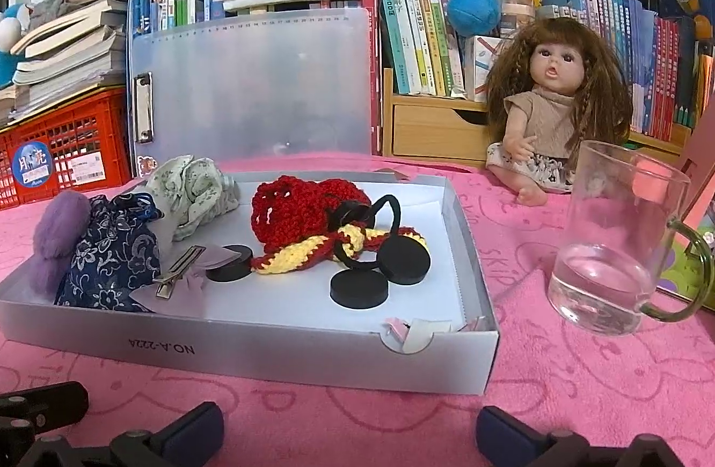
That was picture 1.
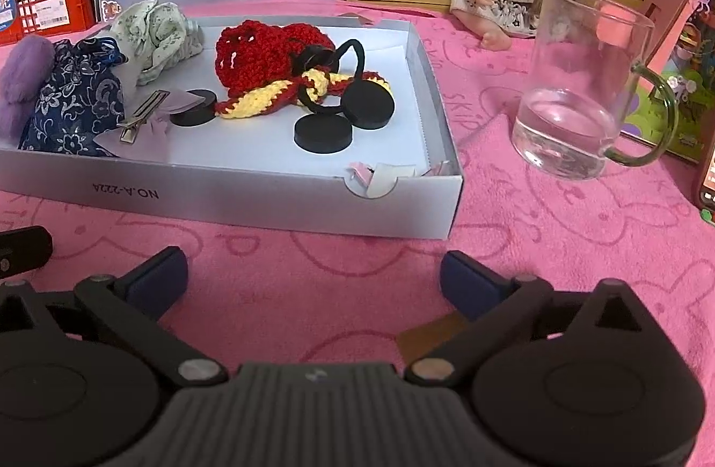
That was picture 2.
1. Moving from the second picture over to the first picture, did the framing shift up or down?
up
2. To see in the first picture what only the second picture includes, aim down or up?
down
